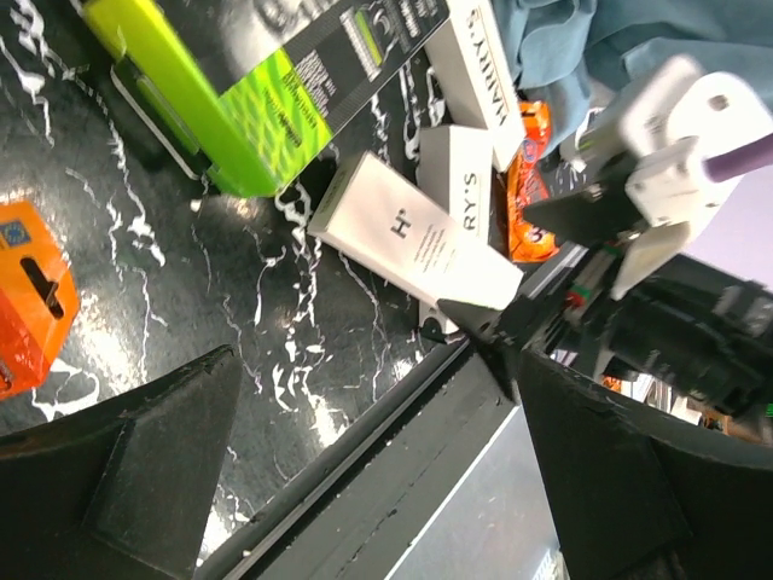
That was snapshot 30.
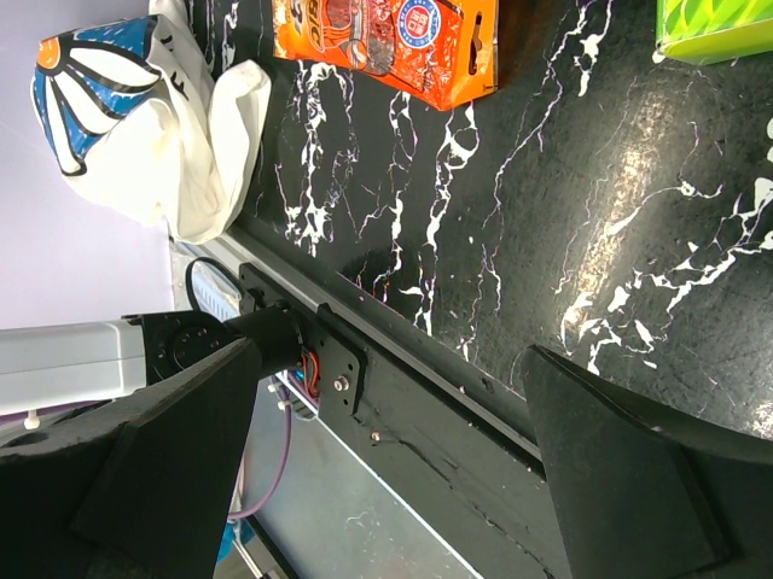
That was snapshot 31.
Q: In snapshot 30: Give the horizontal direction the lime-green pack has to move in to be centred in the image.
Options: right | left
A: right
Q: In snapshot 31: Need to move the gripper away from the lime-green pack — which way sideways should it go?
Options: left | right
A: left
